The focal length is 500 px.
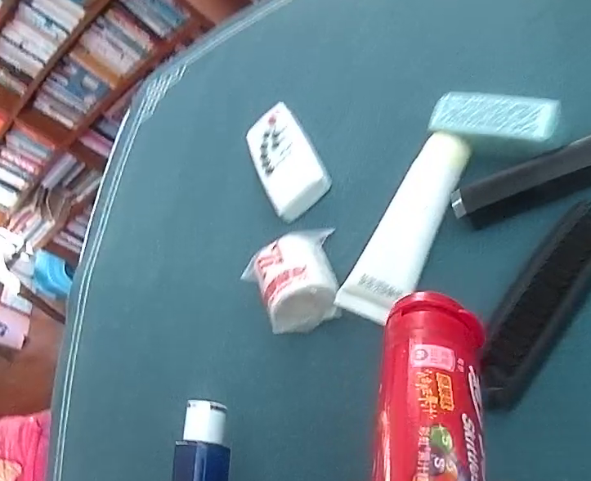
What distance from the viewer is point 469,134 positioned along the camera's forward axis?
0.761ft

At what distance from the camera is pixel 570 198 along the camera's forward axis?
20.4cm

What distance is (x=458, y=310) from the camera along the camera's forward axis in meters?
0.13

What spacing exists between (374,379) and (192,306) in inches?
6.65

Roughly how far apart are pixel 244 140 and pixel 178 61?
0.28m

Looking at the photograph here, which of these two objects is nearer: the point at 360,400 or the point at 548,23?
the point at 360,400

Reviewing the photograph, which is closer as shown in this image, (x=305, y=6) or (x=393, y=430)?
(x=393, y=430)

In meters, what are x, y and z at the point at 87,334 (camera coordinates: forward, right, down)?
(0.470, -0.208, 0.079)

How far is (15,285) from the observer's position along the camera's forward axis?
88.03 inches

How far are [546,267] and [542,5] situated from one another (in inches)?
7.63

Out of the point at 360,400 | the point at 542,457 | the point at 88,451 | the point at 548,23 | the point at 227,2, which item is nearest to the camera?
the point at 542,457

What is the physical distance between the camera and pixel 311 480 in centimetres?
22.8

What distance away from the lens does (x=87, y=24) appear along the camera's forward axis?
1.28m

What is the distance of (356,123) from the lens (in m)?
0.32

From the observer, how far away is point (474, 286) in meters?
0.22

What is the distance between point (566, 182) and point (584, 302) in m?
0.06

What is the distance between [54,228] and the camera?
2088mm

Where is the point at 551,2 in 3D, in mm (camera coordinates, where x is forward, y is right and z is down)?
(265, 142, -158)

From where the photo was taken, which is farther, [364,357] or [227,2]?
[227,2]

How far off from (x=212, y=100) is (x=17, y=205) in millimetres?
1834

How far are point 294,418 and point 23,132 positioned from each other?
1756mm

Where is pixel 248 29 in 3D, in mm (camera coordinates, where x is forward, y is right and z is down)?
(512, -61, -225)

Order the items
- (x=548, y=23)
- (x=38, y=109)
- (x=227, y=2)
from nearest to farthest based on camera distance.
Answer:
(x=548, y=23), (x=227, y=2), (x=38, y=109)
